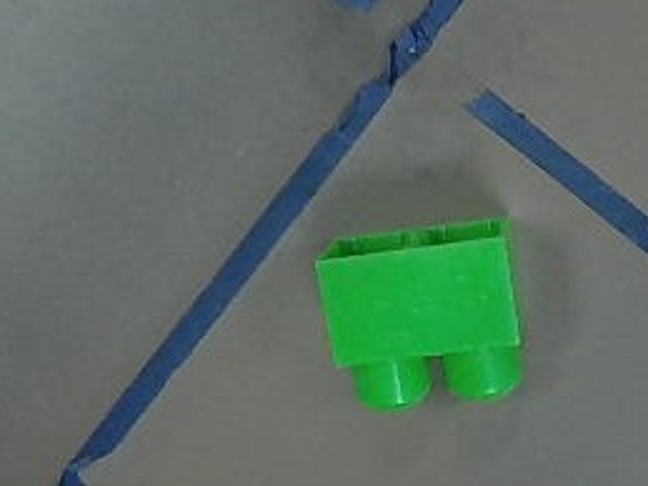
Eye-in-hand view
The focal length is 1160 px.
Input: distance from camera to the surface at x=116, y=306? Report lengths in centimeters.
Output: 43.6 cm
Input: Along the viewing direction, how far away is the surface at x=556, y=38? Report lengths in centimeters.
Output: 38.1 cm
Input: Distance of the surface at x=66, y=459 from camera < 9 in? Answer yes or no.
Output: no
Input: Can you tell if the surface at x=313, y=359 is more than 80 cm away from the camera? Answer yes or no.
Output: no
